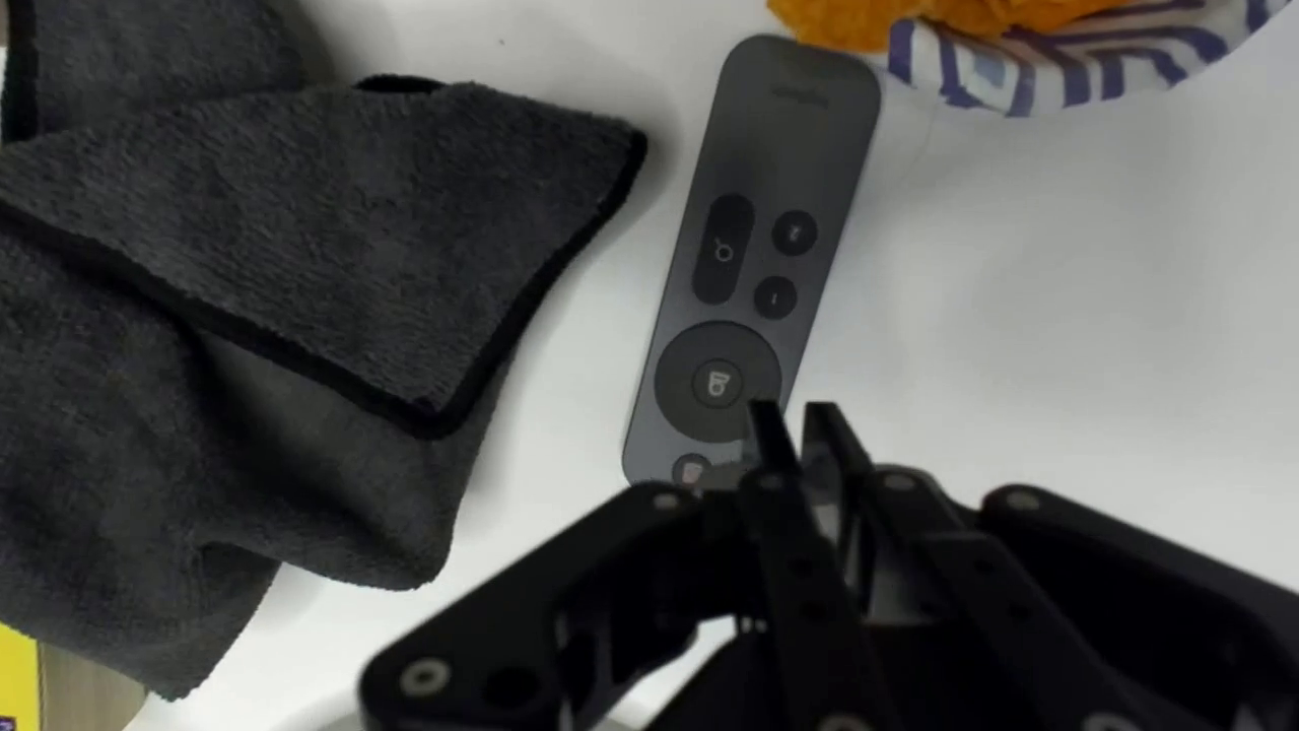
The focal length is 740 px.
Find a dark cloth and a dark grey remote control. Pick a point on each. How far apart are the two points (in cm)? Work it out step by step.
Dark cloth: pixel (335, 234), depth ≈ 18.4 cm
Dark grey remote control: pixel (754, 258), depth ≈ 22.4 cm
Difference across the image ≈ 10.9 cm
Depth difference = 22.4 − 18.4 = 4.0 cm
Straight-line distance = √(difference across the image² + depth difference²) = √(10.9² + 4.0²) = 11.6 cm
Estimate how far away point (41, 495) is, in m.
0.173
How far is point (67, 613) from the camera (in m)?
0.177
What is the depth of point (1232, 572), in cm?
10.3
